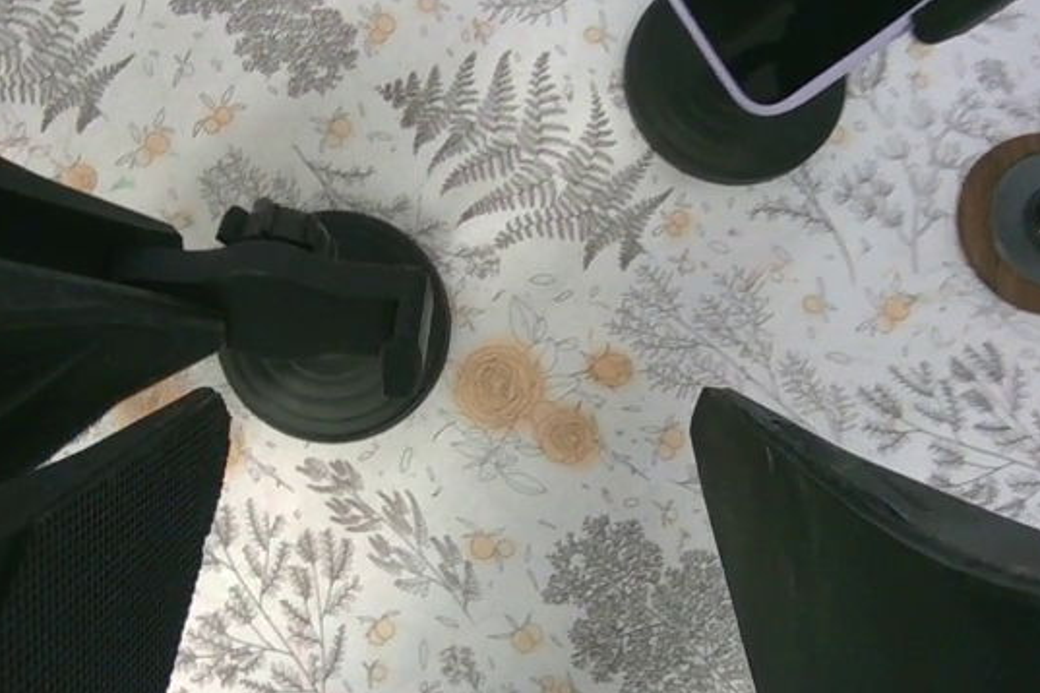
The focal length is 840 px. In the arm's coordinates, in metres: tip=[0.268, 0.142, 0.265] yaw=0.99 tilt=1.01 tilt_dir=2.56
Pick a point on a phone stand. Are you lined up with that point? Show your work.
Phone stand: at (1031, 213)
Where the gripper would land, going straight down: (472, 413)
Error right in the image ≈ 0.278 m
Error up in the image ≈ 0.095 m
Image right, in the arm's axes = (cos(yaw), sin(yaw)) = (cos(0.99), sin(0.99)) = (0.549, 0.836)
Image up, in the arm's axes = (-sin(yaw), cos(yaw)) = (-0.836, 0.549)
Move = error right · image right + error up · image up = 0.278 · (0.549, 0.836) + 0.095 · (-0.836, 0.549) = (0.073, 0.285) m
New position = tip + move = (0.268, 0.142) + (0.073, 0.285) = (0.341, 0.427) m
Distance to move = √(0.073² + 0.285²) = 0.294 m
Lined up (within 0.02 m)? 0.294 ≥ 0.02, so no
